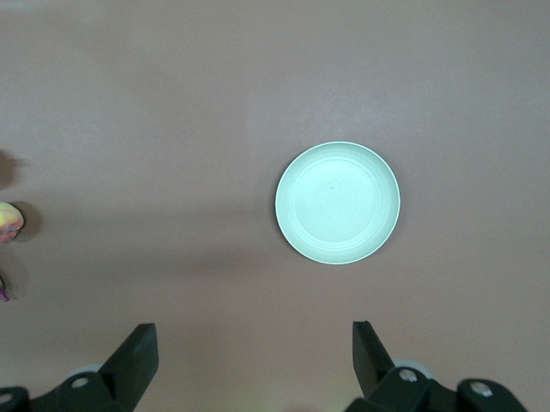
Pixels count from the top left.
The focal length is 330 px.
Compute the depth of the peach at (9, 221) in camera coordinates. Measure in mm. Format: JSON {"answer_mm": 596}
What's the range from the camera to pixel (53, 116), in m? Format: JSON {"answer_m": 0.611}
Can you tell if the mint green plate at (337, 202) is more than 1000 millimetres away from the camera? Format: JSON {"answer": false}
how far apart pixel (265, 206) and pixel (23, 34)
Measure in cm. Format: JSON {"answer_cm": 53.0}
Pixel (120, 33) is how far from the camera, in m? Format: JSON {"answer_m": 0.586}
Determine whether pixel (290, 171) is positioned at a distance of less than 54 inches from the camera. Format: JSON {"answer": true}
